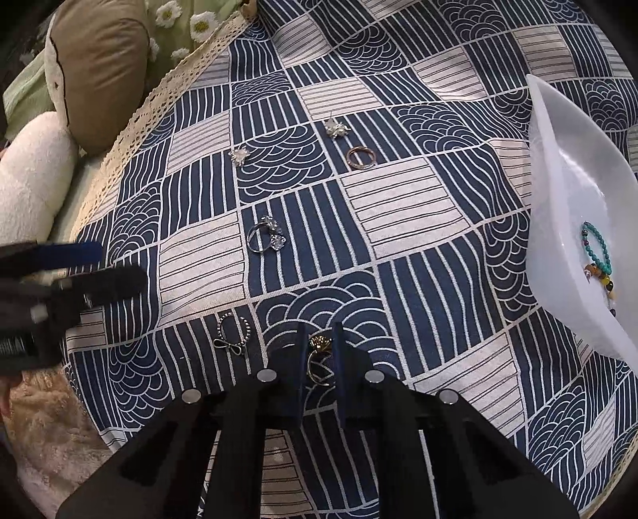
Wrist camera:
Query: Please give distance of the point at column 471, row 356 from the point at column 386, row 133. Use inches.
Result: 7.2
Query: What's the depth of the point at column 331, row 318 in this frame in inches?
Result: 5.4
Query: which one closer to camera, the point at column 386, row 133 or the point at column 144, row 396?
Result: point at column 144, row 396
Query: What distance is there between the point at column 144, row 396 and the point at column 497, row 268 in inches?
Result: 10.6
Query: How far does the camera sit from the point at column 389, row 71 in inches?
Result: 8.8
Query: Tell me the distance between the point at column 331, row 318 and the point at column 303, row 300. Use inches.
Result: 0.8
